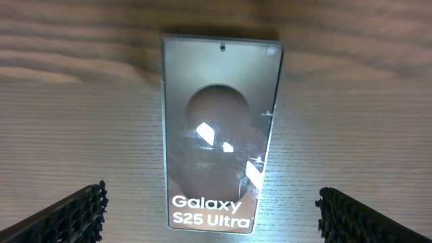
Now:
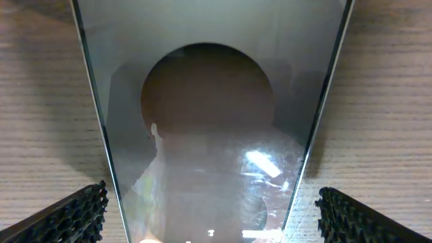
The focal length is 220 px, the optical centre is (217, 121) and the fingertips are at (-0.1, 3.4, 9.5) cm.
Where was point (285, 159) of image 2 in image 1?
[258, 143]
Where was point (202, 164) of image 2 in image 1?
[213, 145]
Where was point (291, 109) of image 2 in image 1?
[258, 117]
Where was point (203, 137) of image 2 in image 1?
[213, 131]
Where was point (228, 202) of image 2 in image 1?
[227, 169]
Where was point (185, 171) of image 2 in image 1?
[203, 151]
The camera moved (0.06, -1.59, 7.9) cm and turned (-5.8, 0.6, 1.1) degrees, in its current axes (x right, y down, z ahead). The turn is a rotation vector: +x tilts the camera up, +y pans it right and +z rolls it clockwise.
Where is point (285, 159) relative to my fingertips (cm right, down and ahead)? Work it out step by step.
Match in image 1: (258, 143)
Lens distortion: small
Corrected for the turn = (258, 143) rotated by (5.8, -0.6, -1.1) degrees = (256, 120)
Disparity in y = 120 - 159 = -39 px
Pixels from centre = 120 - 121 = -1 px
Depth = (focal length * move down - pixels from centre * move ahead) / disparity = (220 * (-1.59) - (-1) * 7.9) / (-39) = (-349.8 - (-7.9)) / (-39) = -341.9 / (-39) = 8.8 cm
Right of the camera = (x - centre x) * depth / focal length = (285 - 217) * 8.8 / 220 = 2.7 cm
Down from the camera = (y - centre y) * depth / focal length = (159 - 121) * 8.8 / 220 = 1.5 cm
From the fingertips = (right, down, depth) - fingertips = (2.7, 1.5, 8.8) - (-0.1, 3.4, 9.5) = (2.8, -1.9, -0.7) cm
Between the fingers? no
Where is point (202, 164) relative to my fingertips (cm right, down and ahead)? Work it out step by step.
Match in image 1: (213, 145)
Lens distortion: small
Corrected for the turn = (213, 145) rotated by (5.8, -0.6, -1.1) degrees = (211, 123)
Disparity in y = 123 - 164 = -41 px
Pixels from centre = 123 - 121 = 2 px
Depth = (focal length * move down - pixels from centre * move ahead) / disparity = (220 * (-1.59) - 2 * 7.9) / (-41) = (-349.8 - 15.8) / (-41) = -365.6 / (-41) = 8.9 cm
Right of the camera = (x - centre x) * depth / focal length = (202 - 217) * 8.9 / 220 = -0.6 cm
Down from the camera = (y - centre y) * depth / focal length = (164 - 121) * 8.9 / 220 = 1.7 cm
From the fingertips = (right, down, depth) - fingertips = (-0.6, 1.7, 8.9) - (-0.1, 3.4, 9.5) = (-0.5, -1.7, -0.6) cm
Between the fingers? maybe
